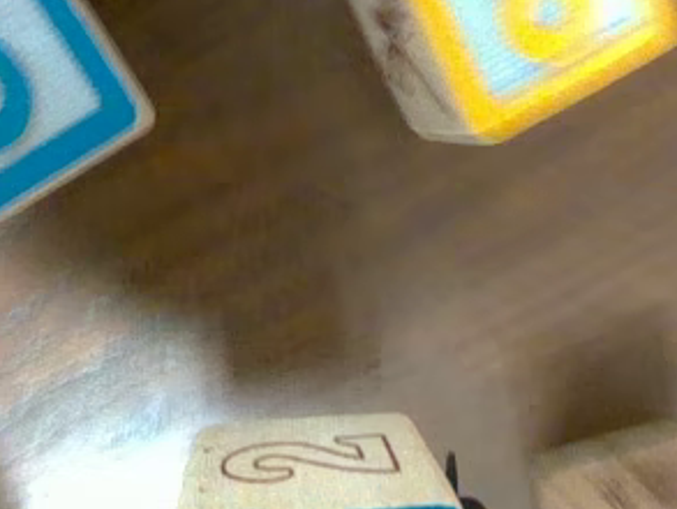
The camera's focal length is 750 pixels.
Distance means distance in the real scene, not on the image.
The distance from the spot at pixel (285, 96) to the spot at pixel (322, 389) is 5 centimeters.
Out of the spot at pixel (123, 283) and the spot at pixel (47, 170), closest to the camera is the spot at pixel (47, 170).
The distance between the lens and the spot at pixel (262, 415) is 13 centimeters.
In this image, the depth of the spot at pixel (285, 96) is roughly 12 centimeters.
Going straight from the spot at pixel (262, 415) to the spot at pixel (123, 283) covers 3 centimeters.
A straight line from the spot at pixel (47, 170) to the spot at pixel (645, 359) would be 11 centimeters long.
